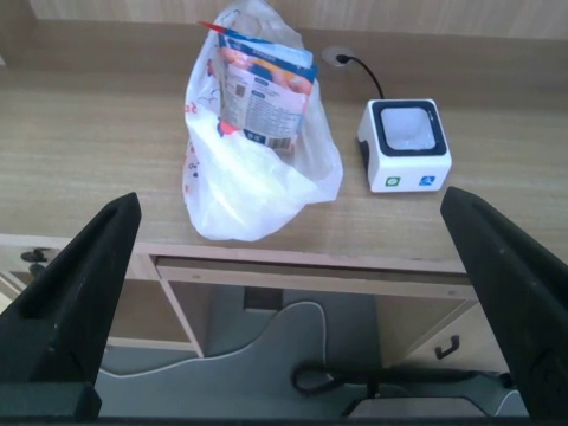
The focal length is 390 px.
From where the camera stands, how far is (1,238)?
43.8cm

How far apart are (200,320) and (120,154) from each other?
53.3cm

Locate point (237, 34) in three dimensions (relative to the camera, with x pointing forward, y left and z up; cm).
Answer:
(43.6, 5.4, 19.7)

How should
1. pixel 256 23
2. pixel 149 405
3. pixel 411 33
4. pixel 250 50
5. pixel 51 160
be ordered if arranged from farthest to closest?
pixel 149 405 → pixel 411 33 → pixel 256 23 → pixel 51 160 → pixel 250 50

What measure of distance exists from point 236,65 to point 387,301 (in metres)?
0.764

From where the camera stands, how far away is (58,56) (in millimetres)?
624

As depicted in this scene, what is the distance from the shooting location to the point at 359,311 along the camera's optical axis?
1.123m

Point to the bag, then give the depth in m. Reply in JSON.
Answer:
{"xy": [253, 166], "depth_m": 0.370}

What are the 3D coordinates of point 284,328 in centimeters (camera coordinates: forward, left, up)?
(107.8, 0.4, -31.7)

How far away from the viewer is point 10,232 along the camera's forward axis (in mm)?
433

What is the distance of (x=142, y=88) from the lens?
0.592 m

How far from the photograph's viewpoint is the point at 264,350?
1.040 metres

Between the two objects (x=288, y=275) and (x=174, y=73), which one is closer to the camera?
(x=288, y=275)

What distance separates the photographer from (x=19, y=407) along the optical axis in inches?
2.34

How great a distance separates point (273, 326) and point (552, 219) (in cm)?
74.1

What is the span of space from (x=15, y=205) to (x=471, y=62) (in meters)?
0.714

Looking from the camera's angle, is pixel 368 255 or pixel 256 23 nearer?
pixel 368 255

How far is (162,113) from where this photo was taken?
22.19 inches
